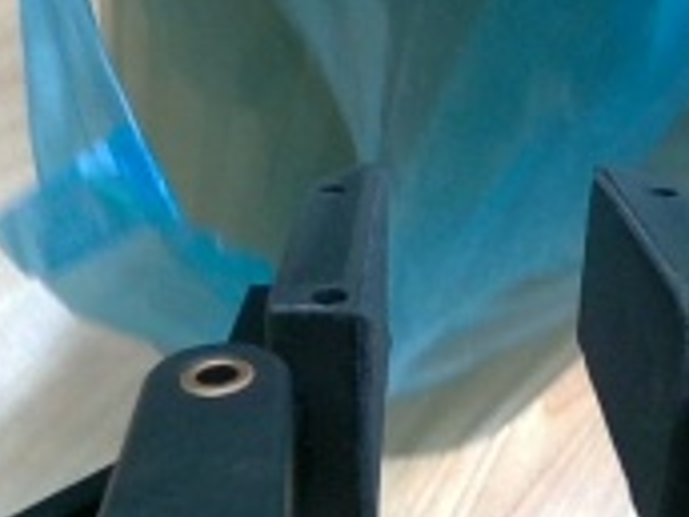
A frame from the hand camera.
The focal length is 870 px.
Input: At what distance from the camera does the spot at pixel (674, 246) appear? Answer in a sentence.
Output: The picture puts the spot at pixel (674, 246) at a depth of 0.084 meters.
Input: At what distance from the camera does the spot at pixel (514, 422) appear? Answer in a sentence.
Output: The picture puts the spot at pixel (514, 422) at a depth of 0.276 meters.
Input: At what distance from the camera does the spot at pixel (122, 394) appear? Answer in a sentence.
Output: The picture puts the spot at pixel (122, 394) at a depth of 0.252 meters.
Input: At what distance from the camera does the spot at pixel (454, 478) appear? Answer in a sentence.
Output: The picture puts the spot at pixel (454, 478) at a depth of 0.258 meters.
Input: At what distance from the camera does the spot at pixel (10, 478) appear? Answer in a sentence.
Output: The picture puts the spot at pixel (10, 478) at a depth of 0.230 meters.
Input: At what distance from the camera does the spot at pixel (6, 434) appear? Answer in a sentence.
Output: The picture puts the spot at pixel (6, 434) at a depth of 0.237 meters.
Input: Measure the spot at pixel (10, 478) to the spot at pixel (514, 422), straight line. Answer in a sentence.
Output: The 3D distance between the spot at pixel (10, 478) and the spot at pixel (514, 422) comes to 0.146 meters.
